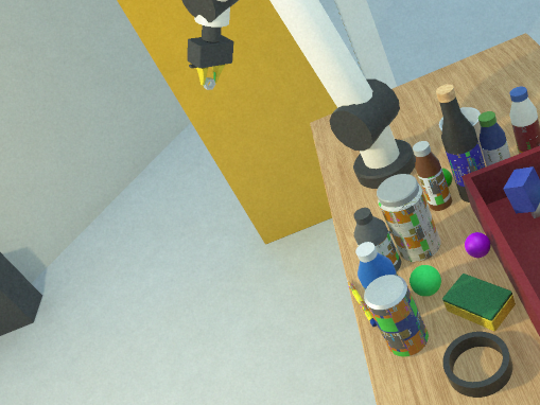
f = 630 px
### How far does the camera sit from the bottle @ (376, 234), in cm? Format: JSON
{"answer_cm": 104.0}

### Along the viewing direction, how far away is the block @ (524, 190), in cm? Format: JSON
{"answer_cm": 96.1}

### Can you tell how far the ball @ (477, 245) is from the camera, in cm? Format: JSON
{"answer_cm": 100.2}

